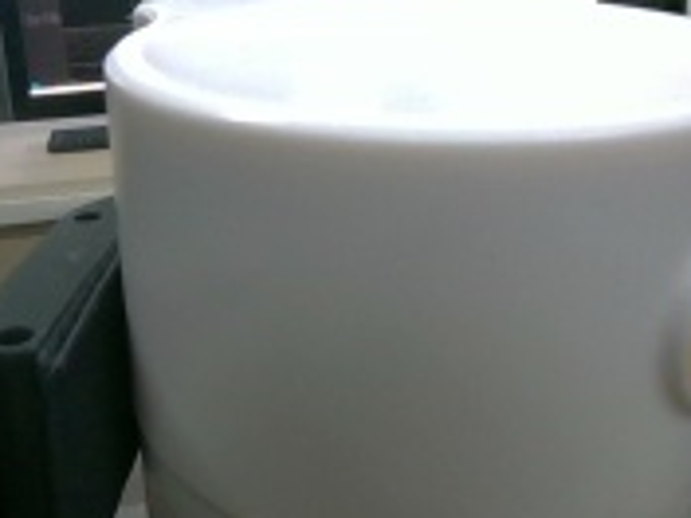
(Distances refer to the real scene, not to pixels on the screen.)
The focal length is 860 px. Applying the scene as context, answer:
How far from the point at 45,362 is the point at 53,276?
1.4cm

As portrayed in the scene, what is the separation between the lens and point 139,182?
0.065 m

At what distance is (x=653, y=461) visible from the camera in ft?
0.213

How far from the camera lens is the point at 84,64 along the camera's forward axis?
5.241ft

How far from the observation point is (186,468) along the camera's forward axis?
0.235ft

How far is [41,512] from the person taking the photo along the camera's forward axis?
7.3 centimetres

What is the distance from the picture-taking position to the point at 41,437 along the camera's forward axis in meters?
0.070

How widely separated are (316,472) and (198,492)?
13mm

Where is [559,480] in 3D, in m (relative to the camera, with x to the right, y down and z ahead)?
(0.015, 0.016, 0.062)

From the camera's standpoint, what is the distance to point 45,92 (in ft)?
5.234

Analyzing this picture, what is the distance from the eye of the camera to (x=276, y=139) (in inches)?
2.15

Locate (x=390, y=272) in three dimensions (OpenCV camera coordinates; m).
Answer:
(0.003, 0.001, 0.055)

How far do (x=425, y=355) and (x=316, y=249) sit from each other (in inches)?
0.40

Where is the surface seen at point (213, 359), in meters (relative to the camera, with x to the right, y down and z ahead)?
(-0.010, 0.007, 0.064)

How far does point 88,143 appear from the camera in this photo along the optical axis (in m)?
1.529

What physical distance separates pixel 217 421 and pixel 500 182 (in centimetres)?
2.9

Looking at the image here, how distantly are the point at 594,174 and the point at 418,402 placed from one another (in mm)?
19

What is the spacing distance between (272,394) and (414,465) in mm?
11
